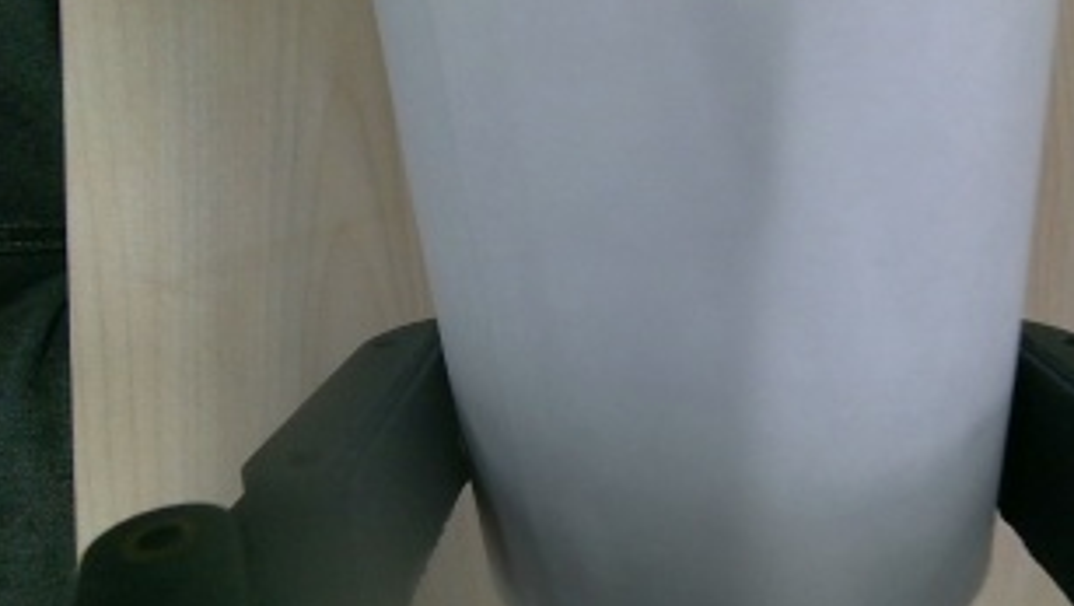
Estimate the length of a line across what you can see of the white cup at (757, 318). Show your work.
True size ≈ 5.5 cm
Endpoints: (442, 318), (1016, 318)
Apparent size = 1016 - 442 = 574 px
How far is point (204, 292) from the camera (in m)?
0.197
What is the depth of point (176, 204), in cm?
19.7
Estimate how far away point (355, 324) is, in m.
0.199
